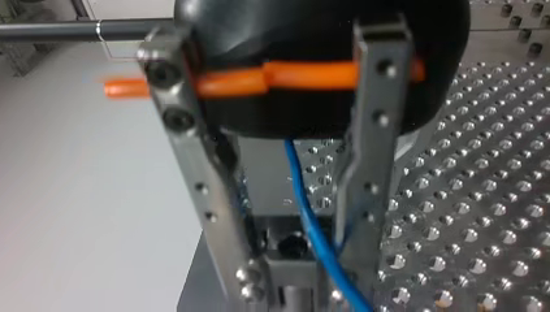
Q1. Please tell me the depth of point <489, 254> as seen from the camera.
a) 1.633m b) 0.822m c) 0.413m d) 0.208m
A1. d) 0.208m

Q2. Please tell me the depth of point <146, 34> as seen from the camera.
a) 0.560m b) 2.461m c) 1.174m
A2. a) 0.560m

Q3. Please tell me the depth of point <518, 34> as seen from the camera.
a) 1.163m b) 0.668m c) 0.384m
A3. c) 0.384m

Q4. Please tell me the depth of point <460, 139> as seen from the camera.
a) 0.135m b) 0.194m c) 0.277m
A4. c) 0.277m

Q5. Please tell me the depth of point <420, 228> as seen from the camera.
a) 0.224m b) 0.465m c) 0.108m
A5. a) 0.224m

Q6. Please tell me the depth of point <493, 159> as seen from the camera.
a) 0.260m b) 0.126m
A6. a) 0.260m

